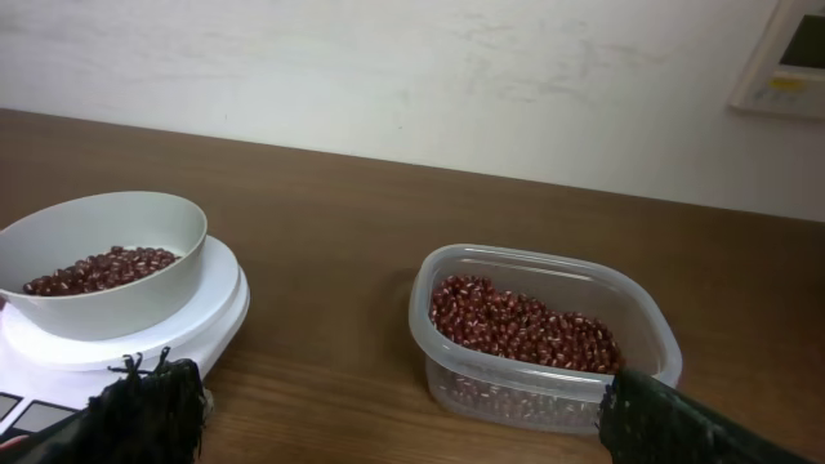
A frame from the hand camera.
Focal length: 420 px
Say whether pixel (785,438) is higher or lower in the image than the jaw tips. lower
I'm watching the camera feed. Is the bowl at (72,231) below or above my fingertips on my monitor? above
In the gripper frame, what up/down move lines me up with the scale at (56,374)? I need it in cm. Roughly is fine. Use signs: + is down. 11
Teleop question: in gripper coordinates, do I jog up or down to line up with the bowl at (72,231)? down
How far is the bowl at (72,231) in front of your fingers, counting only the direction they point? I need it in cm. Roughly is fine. 20
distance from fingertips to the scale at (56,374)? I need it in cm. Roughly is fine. 27
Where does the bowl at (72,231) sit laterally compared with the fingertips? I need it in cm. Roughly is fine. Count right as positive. -24
